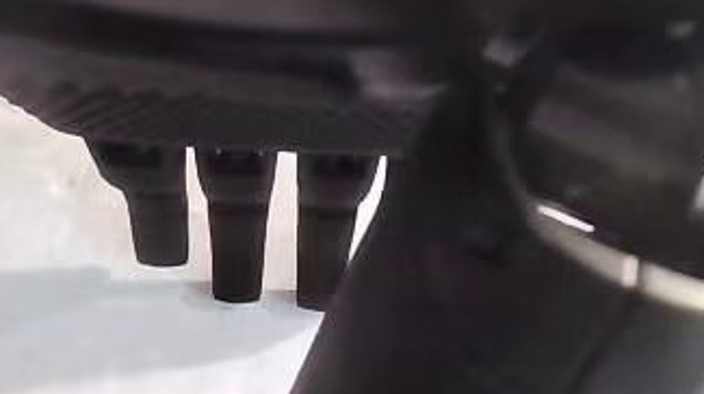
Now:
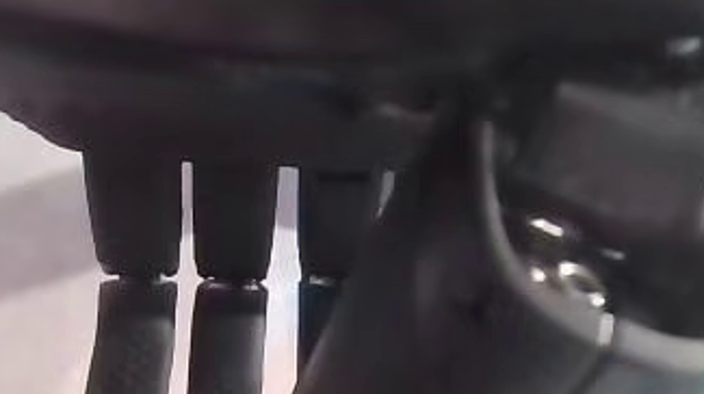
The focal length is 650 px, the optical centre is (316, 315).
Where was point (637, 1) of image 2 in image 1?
on the gripper
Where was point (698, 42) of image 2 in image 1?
on the gripper
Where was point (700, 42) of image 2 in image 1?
on the gripper
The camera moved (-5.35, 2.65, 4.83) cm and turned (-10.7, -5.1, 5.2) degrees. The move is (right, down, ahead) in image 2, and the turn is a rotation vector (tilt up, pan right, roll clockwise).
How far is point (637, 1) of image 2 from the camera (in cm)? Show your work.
In image 1: it moves with the camera, so can't triangulate
Estimated depth ≈ 5.0 cm
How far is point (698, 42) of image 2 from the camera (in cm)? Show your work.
In image 1: it moves with the camera, so can't triangulate
Estimated depth ≈ 5.5 cm
